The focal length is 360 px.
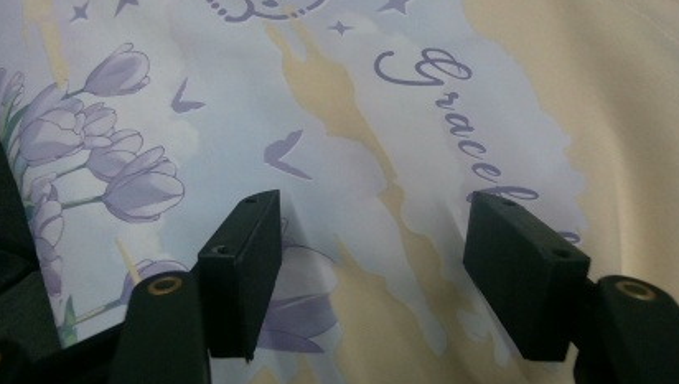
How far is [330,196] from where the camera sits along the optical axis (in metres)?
0.11

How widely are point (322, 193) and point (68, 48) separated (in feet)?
0.36

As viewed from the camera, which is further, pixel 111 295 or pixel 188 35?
pixel 188 35

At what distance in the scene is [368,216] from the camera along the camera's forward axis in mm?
109

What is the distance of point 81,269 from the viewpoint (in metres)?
0.10

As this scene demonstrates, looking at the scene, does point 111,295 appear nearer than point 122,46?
Yes

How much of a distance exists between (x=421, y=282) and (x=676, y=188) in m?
0.09

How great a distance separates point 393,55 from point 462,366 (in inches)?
4.05

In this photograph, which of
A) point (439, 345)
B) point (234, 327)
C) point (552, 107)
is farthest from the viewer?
point (552, 107)

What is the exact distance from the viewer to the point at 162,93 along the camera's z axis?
0.12 metres

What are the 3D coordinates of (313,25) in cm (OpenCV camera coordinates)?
(-1.0, -6.2, 13.3)

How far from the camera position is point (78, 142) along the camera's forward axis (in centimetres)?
11.7

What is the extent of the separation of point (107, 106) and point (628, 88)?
0.18m

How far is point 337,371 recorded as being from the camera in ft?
0.31

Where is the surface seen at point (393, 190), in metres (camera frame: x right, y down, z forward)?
(0.017, -0.001, 0.112)

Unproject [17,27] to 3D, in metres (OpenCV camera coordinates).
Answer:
(-0.120, -0.062, 0.133)

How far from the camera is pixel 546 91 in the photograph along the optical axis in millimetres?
124

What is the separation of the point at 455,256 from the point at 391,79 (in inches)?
2.56

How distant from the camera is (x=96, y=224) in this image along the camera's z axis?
4.27 inches

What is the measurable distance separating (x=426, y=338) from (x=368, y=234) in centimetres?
3.3

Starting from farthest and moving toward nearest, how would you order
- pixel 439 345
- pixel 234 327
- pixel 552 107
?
pixel 552 107 → pixel 439 345 → pixel 234 327

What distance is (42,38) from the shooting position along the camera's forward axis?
0.13 meters

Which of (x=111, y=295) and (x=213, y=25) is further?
(x=213, y=25)
